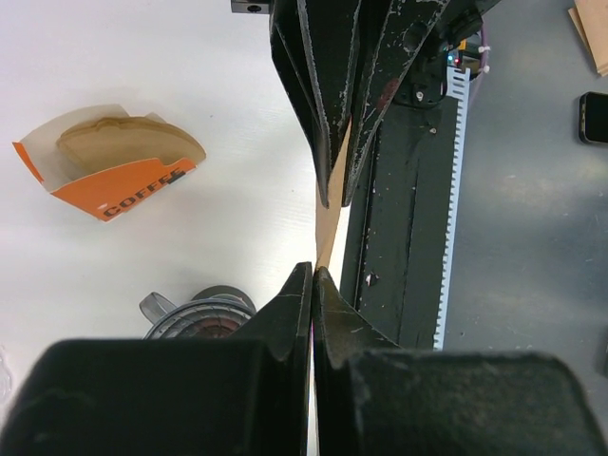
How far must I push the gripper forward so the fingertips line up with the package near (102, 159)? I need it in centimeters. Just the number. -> 22.2
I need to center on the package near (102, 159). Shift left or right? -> left
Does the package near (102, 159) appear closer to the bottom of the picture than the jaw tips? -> no
